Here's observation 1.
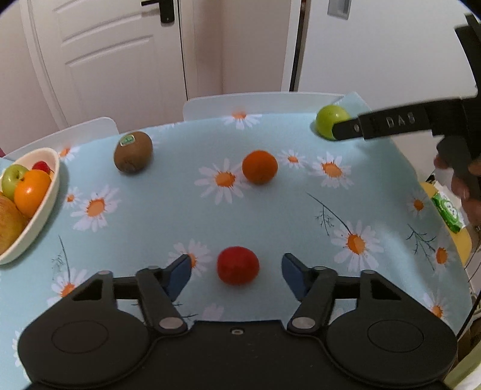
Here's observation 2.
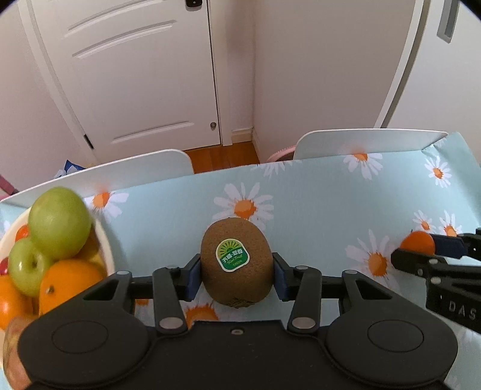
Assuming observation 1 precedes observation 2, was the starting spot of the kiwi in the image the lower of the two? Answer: No.
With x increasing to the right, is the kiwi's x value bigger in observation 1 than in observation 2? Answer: No.
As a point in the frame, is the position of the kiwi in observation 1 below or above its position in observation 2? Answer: Above.
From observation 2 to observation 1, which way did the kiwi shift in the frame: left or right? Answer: Left.
